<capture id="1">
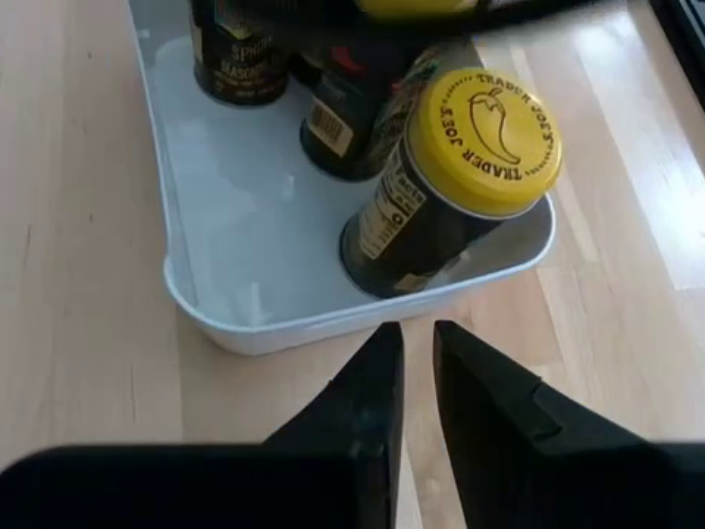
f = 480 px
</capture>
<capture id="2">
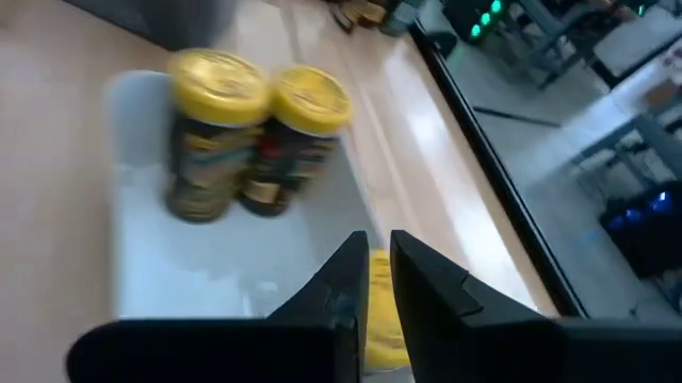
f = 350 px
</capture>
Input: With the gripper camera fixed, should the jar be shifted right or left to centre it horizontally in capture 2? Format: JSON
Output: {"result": "right"}
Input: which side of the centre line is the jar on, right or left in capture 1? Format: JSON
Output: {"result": "right"}
